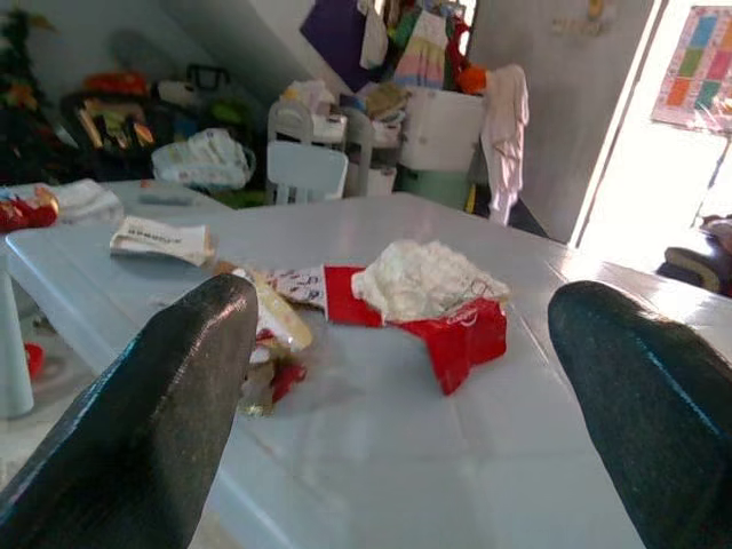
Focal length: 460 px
The range offset of the point at x=437, y=405 beyond the point at x=428, y=527 is 101 millimeters.
The range offset of the point at x=260, y=287 beyond the point at x=82, y=402 is 339 millimeters.
The range offset of the point at x=300, y=365 beyond the point at x=205, y=455 is 286 millimeters.
